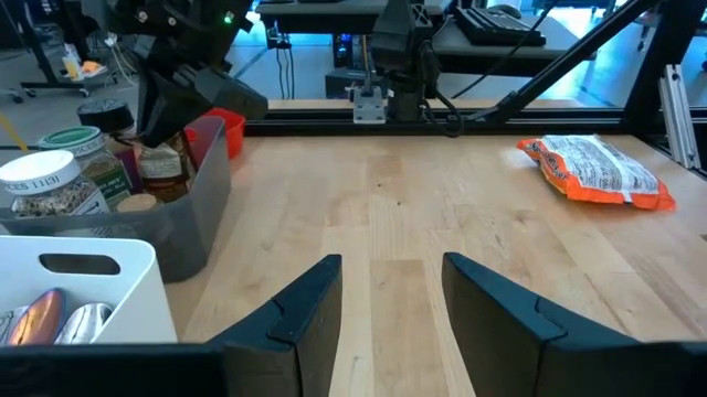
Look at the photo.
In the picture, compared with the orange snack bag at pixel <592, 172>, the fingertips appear lower.
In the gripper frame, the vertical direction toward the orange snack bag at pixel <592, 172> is down.
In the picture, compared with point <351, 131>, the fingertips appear lower.
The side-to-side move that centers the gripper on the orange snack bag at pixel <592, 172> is 25.1 cm to the right.
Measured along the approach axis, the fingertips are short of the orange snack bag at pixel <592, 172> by 28.6 cm.
